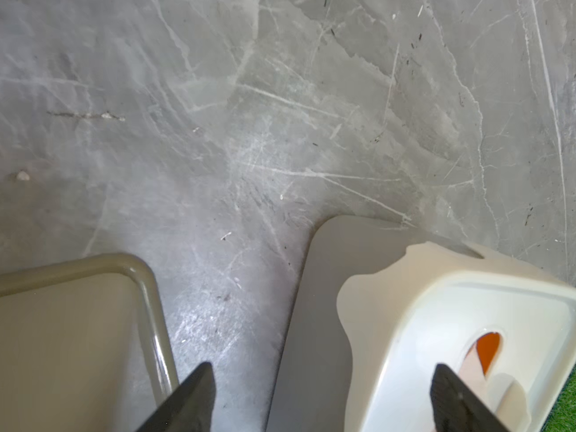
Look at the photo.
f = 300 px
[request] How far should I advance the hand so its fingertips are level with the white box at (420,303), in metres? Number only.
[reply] 0.031
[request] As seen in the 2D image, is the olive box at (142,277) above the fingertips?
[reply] yes
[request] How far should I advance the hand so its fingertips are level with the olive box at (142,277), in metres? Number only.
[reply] 0.066
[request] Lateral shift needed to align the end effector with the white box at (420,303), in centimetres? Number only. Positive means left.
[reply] -4.2
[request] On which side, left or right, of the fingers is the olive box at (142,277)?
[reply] left
